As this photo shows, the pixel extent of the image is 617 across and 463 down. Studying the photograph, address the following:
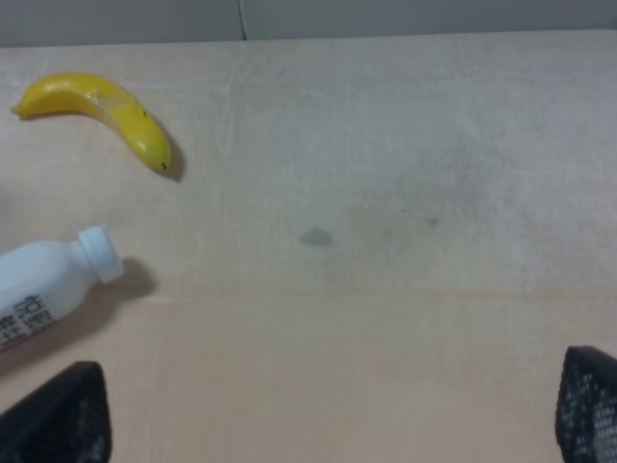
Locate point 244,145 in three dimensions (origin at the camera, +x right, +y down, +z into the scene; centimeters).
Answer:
(-5.2, -7.5, 48.2)

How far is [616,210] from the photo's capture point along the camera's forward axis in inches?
17.01

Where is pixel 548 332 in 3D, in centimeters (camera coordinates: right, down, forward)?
(15.3, 6.1, 37.2)

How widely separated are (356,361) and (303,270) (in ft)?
0.249

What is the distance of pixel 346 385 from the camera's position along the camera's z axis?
35.3 cm

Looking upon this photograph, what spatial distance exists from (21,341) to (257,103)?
0.882 ft

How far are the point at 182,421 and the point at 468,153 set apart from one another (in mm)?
297

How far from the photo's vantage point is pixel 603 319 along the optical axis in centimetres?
37.5

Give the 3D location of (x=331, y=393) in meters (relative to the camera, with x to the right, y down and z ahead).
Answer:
(0.015, 0.095, 0.351)

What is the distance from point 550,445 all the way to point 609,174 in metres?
0.231

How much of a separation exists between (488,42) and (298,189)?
259 millimetres

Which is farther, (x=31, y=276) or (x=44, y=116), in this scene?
(x=44, y=116)

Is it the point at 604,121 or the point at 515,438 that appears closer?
the point at 515,438

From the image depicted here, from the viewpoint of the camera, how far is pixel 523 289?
392 mm

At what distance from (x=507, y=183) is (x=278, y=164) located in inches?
7.08

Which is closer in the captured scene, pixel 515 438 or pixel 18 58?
pixel 515 438

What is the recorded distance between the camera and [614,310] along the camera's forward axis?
37.9cm

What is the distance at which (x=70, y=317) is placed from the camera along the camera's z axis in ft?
1.272

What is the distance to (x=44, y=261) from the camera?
1.188 ft

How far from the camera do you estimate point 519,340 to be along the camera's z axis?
0.369m

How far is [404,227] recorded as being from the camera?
1.400 feet
